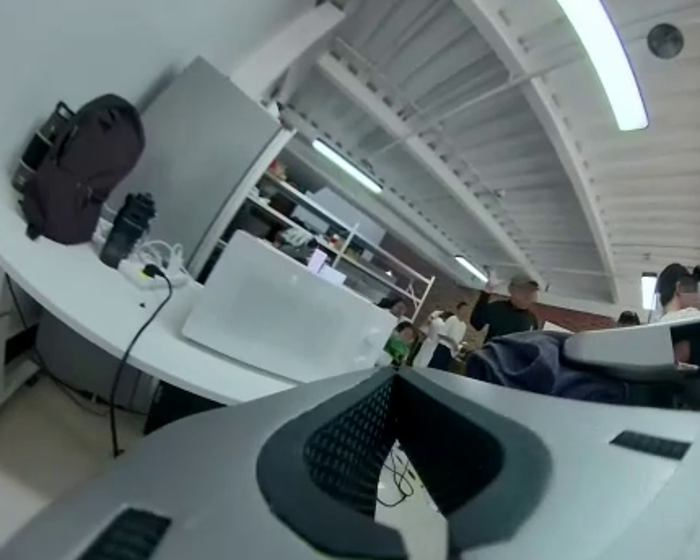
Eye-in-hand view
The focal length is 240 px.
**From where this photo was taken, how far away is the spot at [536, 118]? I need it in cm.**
About 141 centimeters.

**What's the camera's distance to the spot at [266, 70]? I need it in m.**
About 1.34 meters.

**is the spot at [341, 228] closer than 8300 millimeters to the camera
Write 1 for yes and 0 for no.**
1

